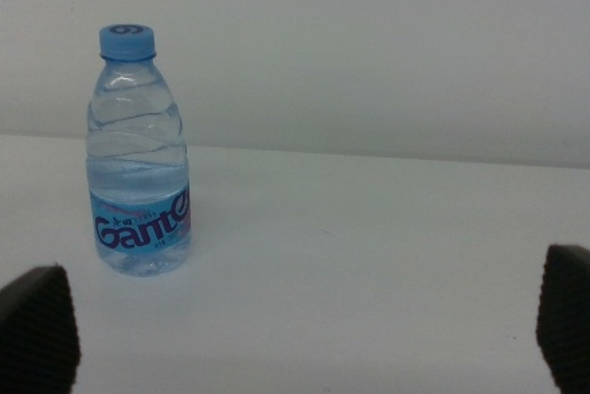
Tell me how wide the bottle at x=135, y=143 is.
~6.3 cm.
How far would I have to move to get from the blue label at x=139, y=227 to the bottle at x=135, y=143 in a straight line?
~6.0 cm.
